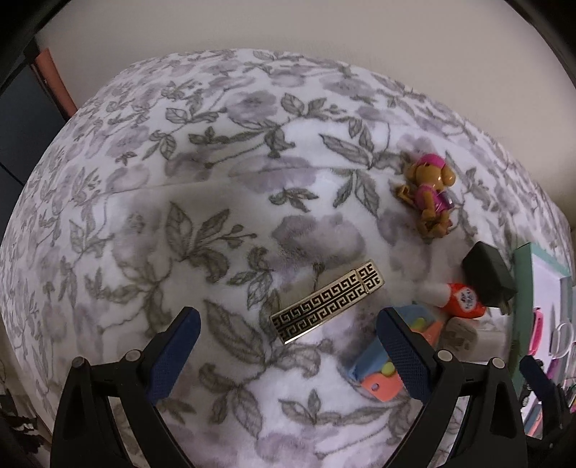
### Along the viewing direction, how far away is the floral blanket @ (x=202, y=201)? A rough figure will do.
roughly 169 millimetres

### Calculate the distance from the spot at (x=379, y=89) to the gold patterned lighter @ (x=325, y=301). A rough figure will do.
roughly 300 millimetres

### 300 millimetres: is the gold patterned lighter @ (x=325, y=301) farther than that from the camera? Return a boolean.
false

### What depth does the camera see the spot at (x=385, y=265) at? A rough figure will do.
roughly 158 millimetres

### Based on this photo, what's the distance between the floral blanket @ (x=202, y=201) and the spot at (x=132, y=169)? A rough figure will do.
roughly 113 millimetres

### Compute the depth of the spot at (x=350, y=308) in camera coordinates. A rough figure will do.
roughly 148 millimetres

